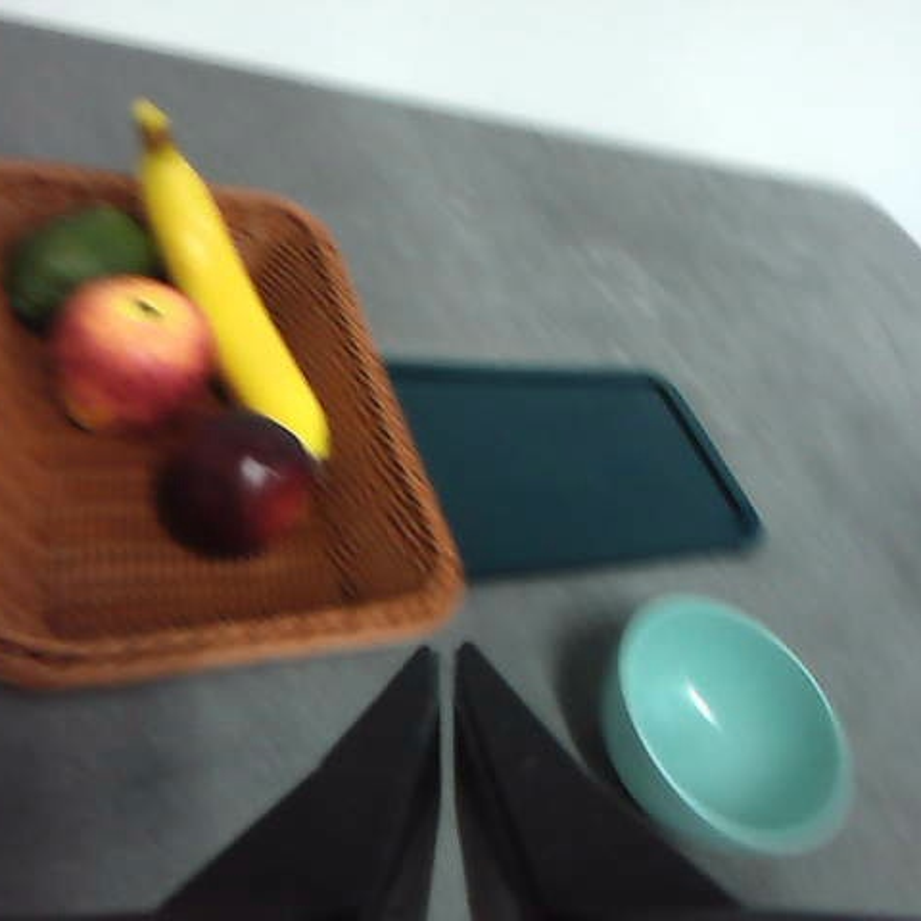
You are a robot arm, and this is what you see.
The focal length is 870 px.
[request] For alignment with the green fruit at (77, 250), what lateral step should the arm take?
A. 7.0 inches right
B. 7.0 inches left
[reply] B.
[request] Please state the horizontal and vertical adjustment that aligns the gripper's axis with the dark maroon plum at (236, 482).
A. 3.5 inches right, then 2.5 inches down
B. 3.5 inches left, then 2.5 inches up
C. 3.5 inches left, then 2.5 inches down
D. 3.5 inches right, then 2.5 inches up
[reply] C.
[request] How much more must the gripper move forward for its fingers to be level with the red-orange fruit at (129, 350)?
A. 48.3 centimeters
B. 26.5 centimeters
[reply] B.
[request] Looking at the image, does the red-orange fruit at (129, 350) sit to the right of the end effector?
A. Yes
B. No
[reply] B.
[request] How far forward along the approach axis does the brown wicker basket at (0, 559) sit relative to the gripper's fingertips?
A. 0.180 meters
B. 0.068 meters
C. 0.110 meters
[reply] A.
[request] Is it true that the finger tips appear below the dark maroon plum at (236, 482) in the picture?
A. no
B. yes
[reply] B.
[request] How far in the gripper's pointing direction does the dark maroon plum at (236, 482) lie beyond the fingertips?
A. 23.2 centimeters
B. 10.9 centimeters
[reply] A.
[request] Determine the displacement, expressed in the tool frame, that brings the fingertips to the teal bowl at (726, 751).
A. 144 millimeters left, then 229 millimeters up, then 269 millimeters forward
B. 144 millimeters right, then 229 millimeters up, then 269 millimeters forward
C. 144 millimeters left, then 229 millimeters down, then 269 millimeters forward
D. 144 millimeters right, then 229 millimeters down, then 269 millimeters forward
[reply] D.
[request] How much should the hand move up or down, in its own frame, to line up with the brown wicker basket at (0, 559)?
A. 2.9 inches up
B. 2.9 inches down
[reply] B.
